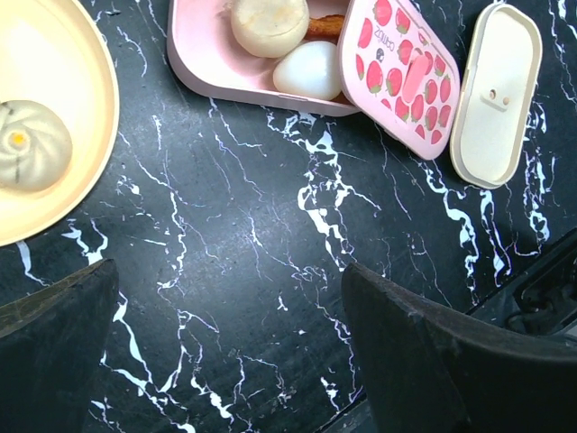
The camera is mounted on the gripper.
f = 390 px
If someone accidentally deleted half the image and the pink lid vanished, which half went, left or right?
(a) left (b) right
(b) right
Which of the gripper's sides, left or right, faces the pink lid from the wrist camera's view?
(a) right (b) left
(a) right
